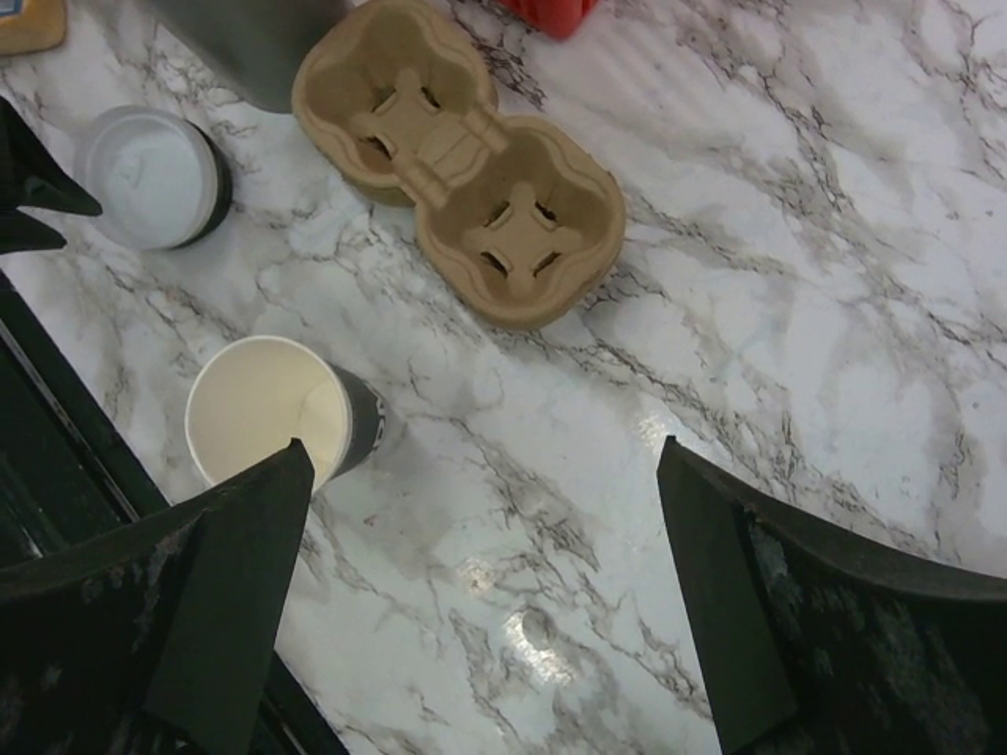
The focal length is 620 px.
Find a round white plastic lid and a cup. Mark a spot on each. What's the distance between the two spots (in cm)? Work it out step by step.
Round white plastic lid: pixel (145, 161), depth ~ 42.0 cm
Cup: pixel (268, 392), depth ~ 40.3 cm
Offset in the image plane ~ 18.4 cm
Depth offset = 42.0 - 40.3 = 1.7 cm
Distance = sqrt(offset in the image plane**2 + depth offset**2) = sqrt(18.4**2 + 1.7**2) = 18.5 cm
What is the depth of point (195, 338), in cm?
43.9
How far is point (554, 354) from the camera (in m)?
0.408
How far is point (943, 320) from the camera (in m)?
0.380
